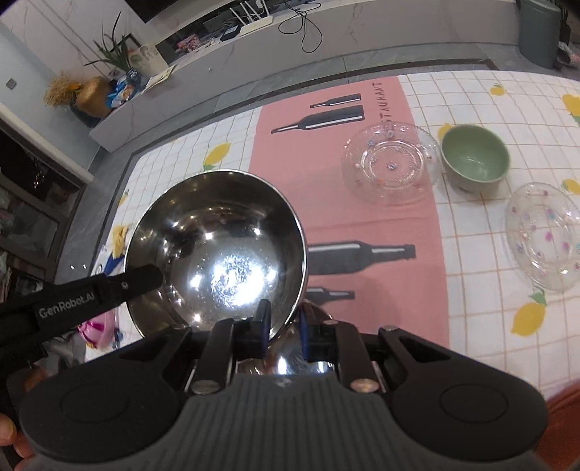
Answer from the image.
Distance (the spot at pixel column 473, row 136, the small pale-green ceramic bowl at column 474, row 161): 3.6 centimeters.
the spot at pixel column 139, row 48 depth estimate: 127.2 centimeters.
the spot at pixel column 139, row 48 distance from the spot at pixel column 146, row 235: 194.4 centimeters.
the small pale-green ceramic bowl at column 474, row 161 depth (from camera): 29.2 centimeters.
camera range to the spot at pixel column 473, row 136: 27.6 centimeters.
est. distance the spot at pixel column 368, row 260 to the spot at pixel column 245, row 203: 19.9 centimeters.
